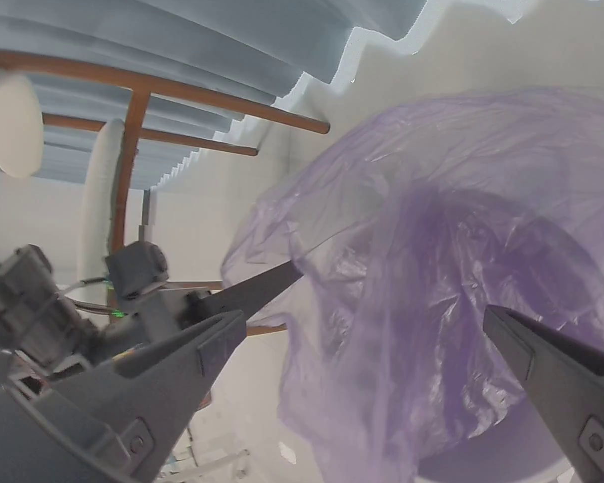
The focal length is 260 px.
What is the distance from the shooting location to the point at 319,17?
0.385 meters

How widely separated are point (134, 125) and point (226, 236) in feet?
2.115

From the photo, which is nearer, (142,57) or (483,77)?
(483,77)

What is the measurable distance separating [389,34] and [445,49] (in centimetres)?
11.6

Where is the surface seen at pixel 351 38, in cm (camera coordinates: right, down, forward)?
(8.6, -42.5, 44.1)

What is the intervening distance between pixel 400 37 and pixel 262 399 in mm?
1080

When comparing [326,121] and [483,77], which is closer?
[483,77]

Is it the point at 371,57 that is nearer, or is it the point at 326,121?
the point at 371,57

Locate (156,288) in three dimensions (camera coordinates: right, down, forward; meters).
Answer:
(-0.089, 0.030, 0.156)

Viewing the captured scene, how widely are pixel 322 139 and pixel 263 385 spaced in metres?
0.772

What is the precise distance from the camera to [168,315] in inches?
6.17

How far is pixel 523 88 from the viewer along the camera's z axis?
22.4 cm

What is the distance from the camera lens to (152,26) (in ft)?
1.248

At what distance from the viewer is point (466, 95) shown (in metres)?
0.294

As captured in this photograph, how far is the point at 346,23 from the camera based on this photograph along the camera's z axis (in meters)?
0.412

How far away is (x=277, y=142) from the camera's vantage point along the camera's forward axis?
0.726 metres

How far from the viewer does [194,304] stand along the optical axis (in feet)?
0.596

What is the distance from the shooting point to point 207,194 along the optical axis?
118.1 centimetres

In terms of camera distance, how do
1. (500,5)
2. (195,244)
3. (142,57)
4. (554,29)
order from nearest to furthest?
(554,29)
(500,5)
(142,57)
(195,244)

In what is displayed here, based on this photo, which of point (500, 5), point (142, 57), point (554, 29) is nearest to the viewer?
point (554, 29)

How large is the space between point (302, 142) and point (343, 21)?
1.009 ft

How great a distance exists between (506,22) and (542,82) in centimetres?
11.9

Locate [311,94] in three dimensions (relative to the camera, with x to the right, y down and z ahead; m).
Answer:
(0.011, -0.368, 0.600)
